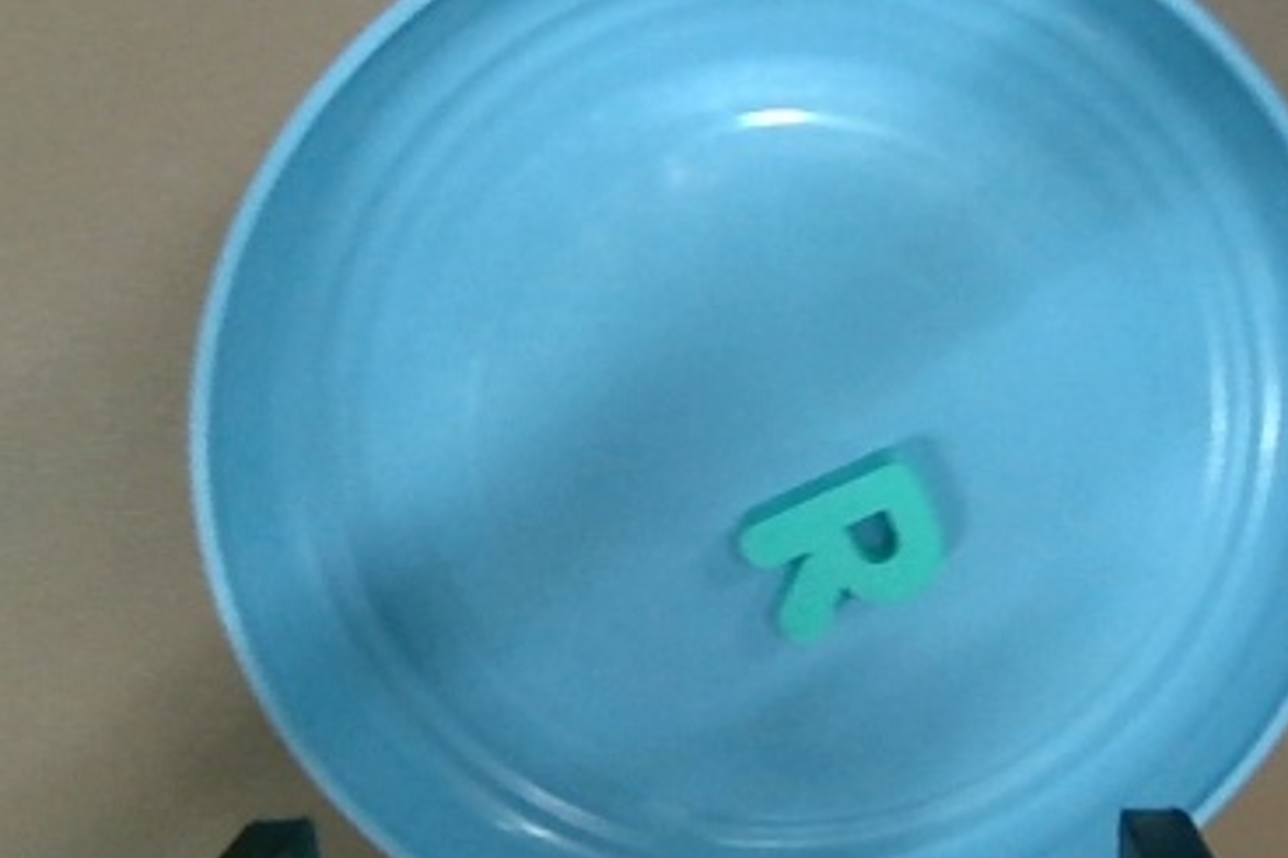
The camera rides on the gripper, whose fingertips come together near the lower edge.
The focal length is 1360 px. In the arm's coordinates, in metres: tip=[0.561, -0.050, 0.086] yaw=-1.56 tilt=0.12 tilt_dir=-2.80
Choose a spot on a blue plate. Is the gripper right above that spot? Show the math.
Blue plate: at (785, 411)
Going straight down, the gripper lands at: (730, 556)
Gap right in the picture ≈ 0.010 m
Gap up in the picture ≈ 0.027 m
Picture right, in the arm's axes = (cos(yaw), sin(yaw)) = (cos(-1.56), sin(-1.56)) = (0.011, -1.000)
Picture up, in the arm's axes = (-sin(yaw), cos(yaw)) = (1.000, 0.011)
Move = gap right × picture right + gap up × picture up = 0.010 × (0.011, -1.000) + 0.027 × (1.000, 0.011) = (0.027, -0.010) m
Target = tip + move = (0.561, -0.050) + (0.027, -0.010) = (0.588, -0.060) m
Distance to move = √(0.027² + (-0.010)²) = 0.029 m
Lined up (within 0.02 m)? 0.029 ≥ 0.02, so no
